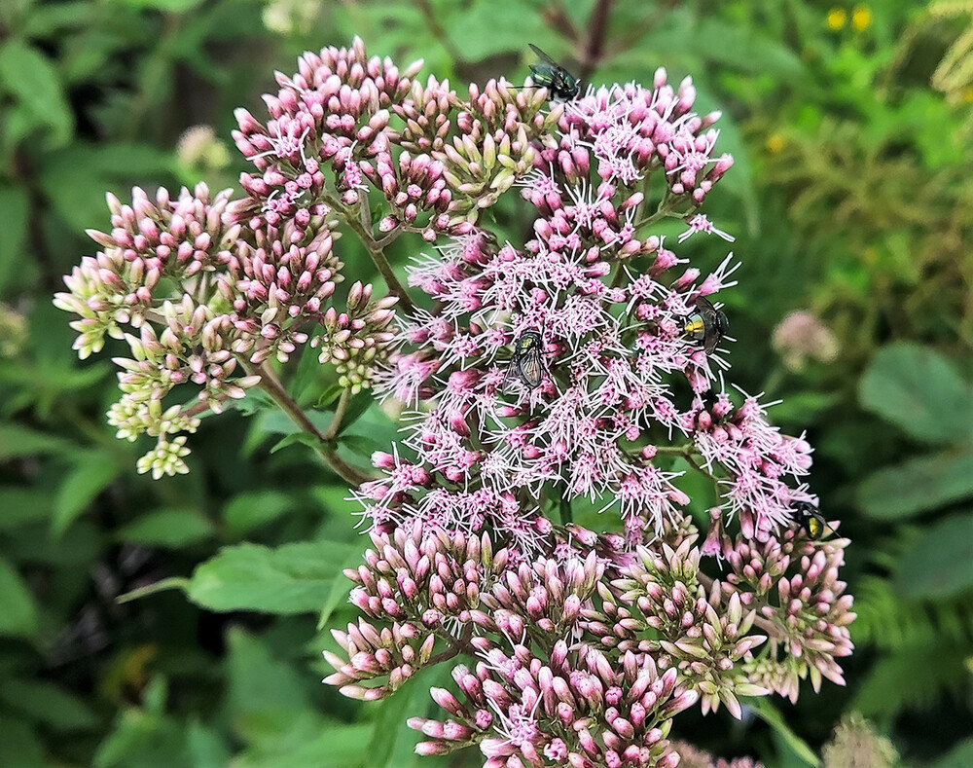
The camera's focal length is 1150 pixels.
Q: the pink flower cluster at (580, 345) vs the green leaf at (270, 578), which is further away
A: The green leaf is further.
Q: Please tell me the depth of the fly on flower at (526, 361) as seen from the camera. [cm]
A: I'd say 17.2 cm.
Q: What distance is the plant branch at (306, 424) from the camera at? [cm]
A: Somewhere near 18.8 cm.
